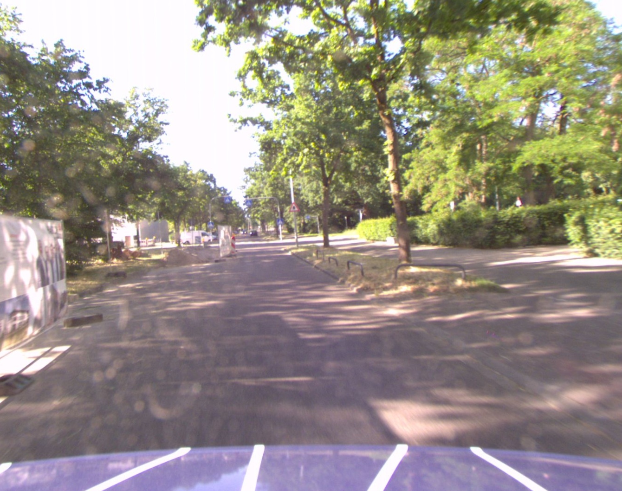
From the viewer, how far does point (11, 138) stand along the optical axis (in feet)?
39.3

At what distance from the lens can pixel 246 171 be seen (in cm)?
7866

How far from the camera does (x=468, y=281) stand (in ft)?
35.2

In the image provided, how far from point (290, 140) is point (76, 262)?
10.5 metres

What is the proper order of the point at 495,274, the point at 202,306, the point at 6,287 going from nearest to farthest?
the point at 6,287 < the point at 202,306 < the point at 495,274

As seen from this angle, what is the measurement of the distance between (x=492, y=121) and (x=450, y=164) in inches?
487

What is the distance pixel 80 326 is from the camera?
7465mm

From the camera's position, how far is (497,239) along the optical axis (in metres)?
16.6

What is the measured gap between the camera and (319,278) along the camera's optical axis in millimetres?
14496

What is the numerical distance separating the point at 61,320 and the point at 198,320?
8.04 feet

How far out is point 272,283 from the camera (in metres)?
13.3

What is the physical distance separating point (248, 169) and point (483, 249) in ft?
213

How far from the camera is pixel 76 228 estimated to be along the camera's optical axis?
623 inches

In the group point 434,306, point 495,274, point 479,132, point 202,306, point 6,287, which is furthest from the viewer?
point 479,132

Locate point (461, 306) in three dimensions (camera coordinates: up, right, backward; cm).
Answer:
(-111, 268, -824)

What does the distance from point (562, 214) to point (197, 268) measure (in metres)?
14.9

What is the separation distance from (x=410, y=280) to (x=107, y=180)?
1379cm

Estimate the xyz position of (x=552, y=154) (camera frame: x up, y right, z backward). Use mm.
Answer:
(3849, 9930, -19101)

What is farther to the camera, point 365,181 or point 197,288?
point 365,181

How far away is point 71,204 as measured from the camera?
48.6ft

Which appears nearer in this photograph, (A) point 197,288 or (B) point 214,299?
(B) point 214,299

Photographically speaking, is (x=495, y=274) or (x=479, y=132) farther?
(x=479, y=132)

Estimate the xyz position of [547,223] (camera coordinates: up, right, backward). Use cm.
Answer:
(79, 822, -1616)
